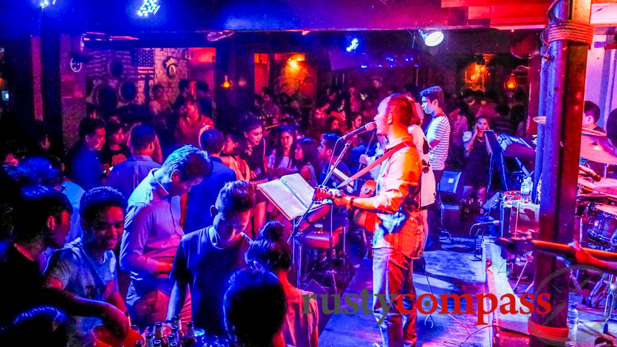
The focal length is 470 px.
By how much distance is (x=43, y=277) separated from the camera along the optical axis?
2.23 metres

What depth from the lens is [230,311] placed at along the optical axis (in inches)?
64.2

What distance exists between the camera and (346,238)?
661 centimetres

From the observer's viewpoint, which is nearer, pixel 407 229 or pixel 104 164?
pixel 407 229

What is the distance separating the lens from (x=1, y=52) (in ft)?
26.5

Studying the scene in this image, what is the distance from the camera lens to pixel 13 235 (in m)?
2.30

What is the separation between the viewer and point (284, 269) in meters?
2.50

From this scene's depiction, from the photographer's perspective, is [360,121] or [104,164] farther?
[360,121]

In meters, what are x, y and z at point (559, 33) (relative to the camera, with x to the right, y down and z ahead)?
(1.56, -0.87, 2.88)

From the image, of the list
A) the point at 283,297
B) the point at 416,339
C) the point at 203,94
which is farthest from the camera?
the point at 203,94

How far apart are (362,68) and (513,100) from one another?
5.34 meters

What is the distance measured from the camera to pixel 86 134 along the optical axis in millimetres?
4891

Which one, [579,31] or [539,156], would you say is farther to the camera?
[539,156]

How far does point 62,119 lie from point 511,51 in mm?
8718

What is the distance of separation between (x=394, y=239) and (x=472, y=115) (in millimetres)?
13320

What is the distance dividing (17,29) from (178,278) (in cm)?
546

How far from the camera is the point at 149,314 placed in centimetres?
305

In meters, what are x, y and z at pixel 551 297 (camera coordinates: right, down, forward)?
(1.62, 0.83, 3.10)

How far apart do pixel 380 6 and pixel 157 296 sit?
4.04 meters

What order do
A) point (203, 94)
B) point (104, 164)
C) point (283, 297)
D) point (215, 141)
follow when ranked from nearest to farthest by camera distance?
point (283, 297)
point (215, 141)
point (104, 164)
point (203, 94)

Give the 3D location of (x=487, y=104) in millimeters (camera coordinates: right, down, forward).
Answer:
(6041, -2330, 15734)

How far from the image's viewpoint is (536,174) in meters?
4.68

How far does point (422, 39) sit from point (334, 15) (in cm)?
628
